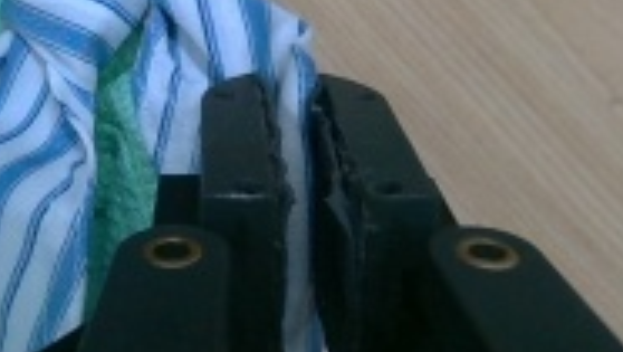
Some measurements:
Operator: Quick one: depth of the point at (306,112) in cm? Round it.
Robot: 9 cm
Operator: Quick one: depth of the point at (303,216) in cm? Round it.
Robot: 9 cm
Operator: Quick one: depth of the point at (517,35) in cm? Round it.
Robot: 20 cm
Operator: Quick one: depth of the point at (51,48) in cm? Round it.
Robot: 9 cm
